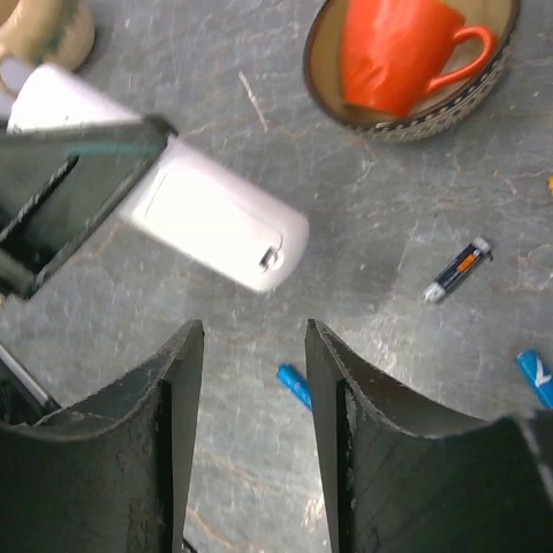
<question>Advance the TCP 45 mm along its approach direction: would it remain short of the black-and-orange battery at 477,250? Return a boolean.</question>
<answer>True</answer>
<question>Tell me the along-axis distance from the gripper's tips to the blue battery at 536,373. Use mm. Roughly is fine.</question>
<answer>About 16 mm</answer>
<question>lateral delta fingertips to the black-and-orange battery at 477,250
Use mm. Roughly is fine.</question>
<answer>Right: 119 mm</answer>
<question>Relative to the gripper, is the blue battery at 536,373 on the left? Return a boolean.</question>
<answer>False</answer>
